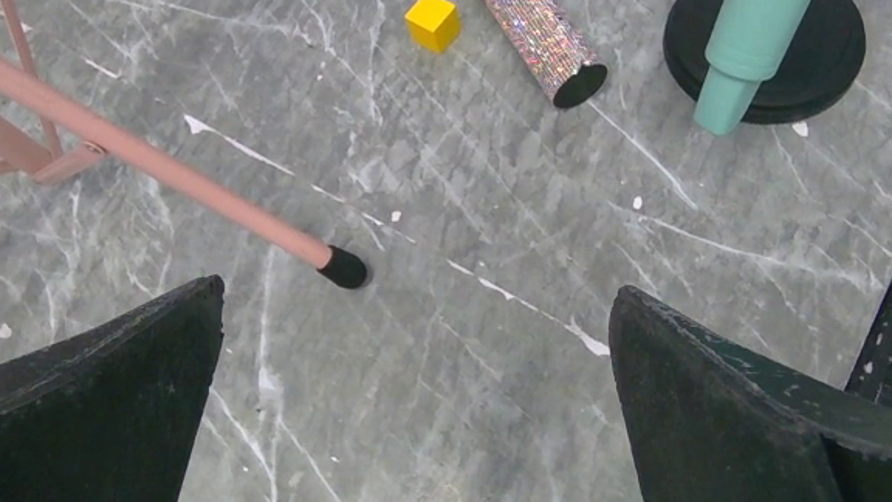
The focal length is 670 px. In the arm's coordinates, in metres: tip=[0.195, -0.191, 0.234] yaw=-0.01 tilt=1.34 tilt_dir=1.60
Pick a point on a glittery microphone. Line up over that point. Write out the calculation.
Glittery microphone: pixel (564, 64)
Going straight down, the gripper lands at: (496, 435)
Error right in the image ≈ 0.048 m
Error up in the image ≈ 0.199 m
Image right, in the arm's axes = (cos(yaw), sin(yaw)) = (cos(-0.01), sin(-0.01)) = (1.000, -0.010)
Image up, in the arm's axes = (-sin(yaw), cos(yaw)) = (0.010, 1.000)
Move = error right × image right + error up × image up = 0.048 × (1.000, -0.010) + 0.199 × (0.010, 1.000) = (0.050, 0.199) m
Target = tip + move = (0.195, -0.191) + (0.050, 0.199) = (0.245, 0.008) m
Length of the move = √(0.050² + 0.199²) = 0.205 m
Already lined up (within 0.02 m)? 0.205 ≥ 0.02, so no
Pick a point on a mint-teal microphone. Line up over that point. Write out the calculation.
Mint-teal microphone: pixel (764, 41)
Going straight down, the gripper lands at: (496, 435)
Error right in the image ≈ 0.127 m
Error up in the image ≈ 0.141 m
Image right, in the arm's axes = (cos(yaw), sin(yaw)) = (cos(-0.01), sin(-0.01)) = (1.000, -0.010)
Image up, in the arm's axes = (-sin(yaw), cos(yaw)) = (0.010, 1.000)
Move = error right × image right + error up × image up = 0.127 × (1.000, -0.010) + 0.141 × (0.010, 1.000) = (0.128, 0.140) m
Target = tip + move = (0.195, -0.191) + (0.128, 0.140) = (0.323, -0.051) m
Length of the move = √(0.128² + 0.140²) = 0.190 m
Already lined up (within 0.02 m)? 0.190 ≥ 0.02, so no
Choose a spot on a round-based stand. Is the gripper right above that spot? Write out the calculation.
Round-based stand: pixel (810, 84)
Going straight down, the gripper lands at: (496, 435)
Error right in the image ≈ 0.189 m
Error up in the image ≈ 0.191 m
Image right, in the arm's axes = (cos(yaw), sin(yaw)) = (cos(-0.01), sin(-0.01)) = (1.000, -0.010)
Image up, in the arm's axes = (-sin(yaw), cos(yaw)) = (0.010, 1.000)
Move = error right × image right + error up × image up = 0.189 × (1.000, -0.010) + 0.191 × (0.010, 1.000) = (0.191, 0.189) m
Target = tip + move = (0.195, -0.191) + (0.191, 0.189) = (0.386, -0.002) m
Length of the move = √(0.191² + 0.189²) = 0.269 m
Lined up (within 0.02 m)? 0.269 ≥ 0.02, so no
